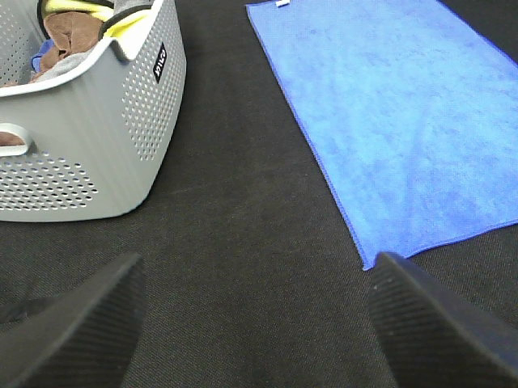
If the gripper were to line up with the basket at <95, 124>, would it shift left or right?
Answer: I'd say left.
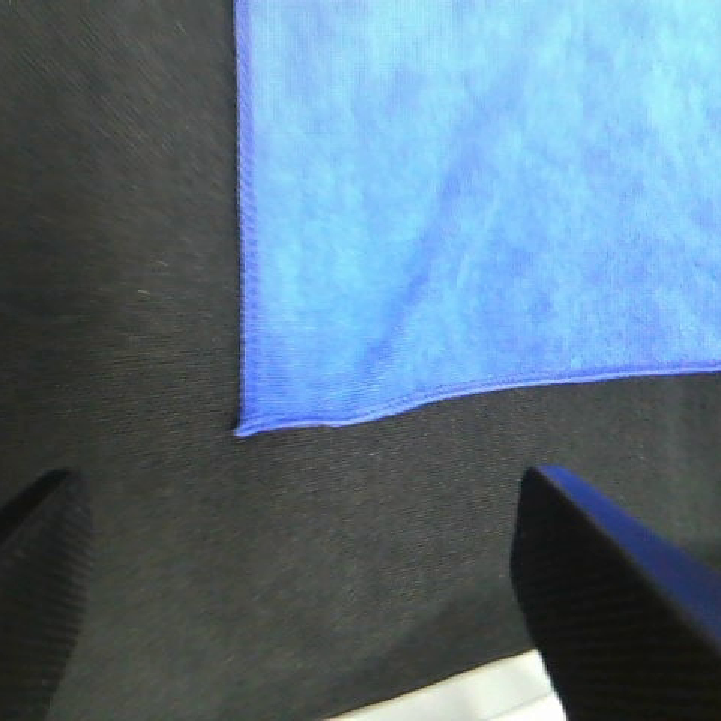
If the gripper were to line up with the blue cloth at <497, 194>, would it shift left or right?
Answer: I'd say right.
